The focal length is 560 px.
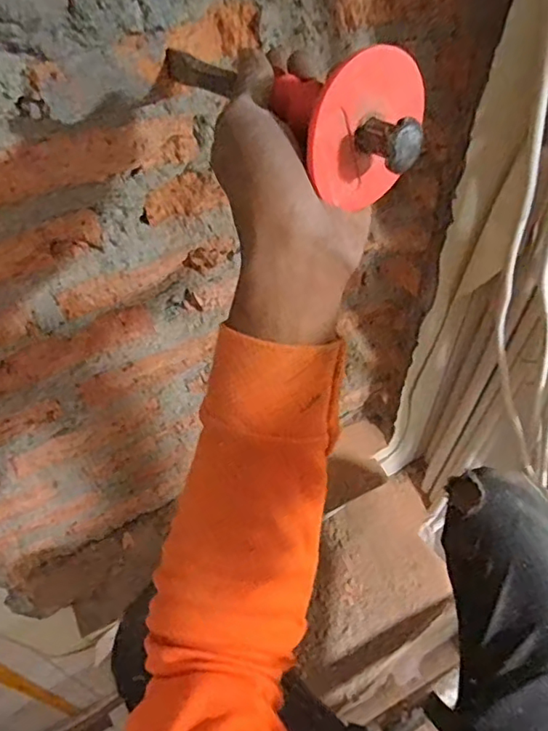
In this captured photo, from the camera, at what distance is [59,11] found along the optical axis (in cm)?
34.7

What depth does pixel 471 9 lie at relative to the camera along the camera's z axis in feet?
1.619

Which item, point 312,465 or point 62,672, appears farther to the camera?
point 62,672

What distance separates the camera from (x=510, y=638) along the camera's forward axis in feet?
1.891

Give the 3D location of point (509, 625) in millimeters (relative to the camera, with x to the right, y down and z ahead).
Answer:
(244, 269, 583)

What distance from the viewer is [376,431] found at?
40.66 inches

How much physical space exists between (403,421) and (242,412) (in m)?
0.697

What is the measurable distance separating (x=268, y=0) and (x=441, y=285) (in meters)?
0.401

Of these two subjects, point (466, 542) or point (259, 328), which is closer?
point (259, 328)

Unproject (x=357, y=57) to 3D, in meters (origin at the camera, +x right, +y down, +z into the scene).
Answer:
(0.038, -0.142, 0.259)

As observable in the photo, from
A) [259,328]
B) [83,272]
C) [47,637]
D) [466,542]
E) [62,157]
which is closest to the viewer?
[259,328]

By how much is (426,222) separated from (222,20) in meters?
0.330

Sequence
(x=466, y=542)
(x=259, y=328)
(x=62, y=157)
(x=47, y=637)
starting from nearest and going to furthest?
(x=259, y=328)
(x=62, y=157)
(x=466, y=542)
(x=47, y=637)

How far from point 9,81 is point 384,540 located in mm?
981

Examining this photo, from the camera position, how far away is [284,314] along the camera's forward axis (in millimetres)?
284

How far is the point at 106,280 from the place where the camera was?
555 mm

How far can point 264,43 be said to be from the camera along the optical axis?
0.463 meters

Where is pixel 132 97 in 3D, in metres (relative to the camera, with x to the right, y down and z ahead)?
(-0.101, -0.192, 0.403)

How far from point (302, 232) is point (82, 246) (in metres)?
0.322

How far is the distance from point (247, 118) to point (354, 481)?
2.470 ft

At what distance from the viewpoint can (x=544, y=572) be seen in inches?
23.26

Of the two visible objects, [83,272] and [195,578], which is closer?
[195,578]

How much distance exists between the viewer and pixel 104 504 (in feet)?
2.698
